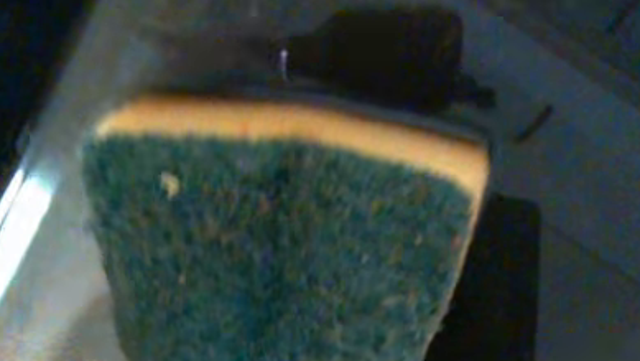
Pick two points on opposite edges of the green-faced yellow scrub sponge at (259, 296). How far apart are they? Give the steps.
Physical size ≈ 4.7 cm
Endpoints: (114, 296), (451, 296)
Size in the image = 451 − 114 = 337 px
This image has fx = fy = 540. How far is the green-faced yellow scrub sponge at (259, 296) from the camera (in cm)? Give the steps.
Distance = focal length × physical size / size in the image = 540 × 4.7 / 337 = 7.5 cm
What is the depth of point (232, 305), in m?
0.073
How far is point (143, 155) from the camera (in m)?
0.068
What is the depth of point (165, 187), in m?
0.069
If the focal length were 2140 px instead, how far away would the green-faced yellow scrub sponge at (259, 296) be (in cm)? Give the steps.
Distance = focal length × physical size / size in the image = 2140 × 4.7 / 337 = 29.8 cm
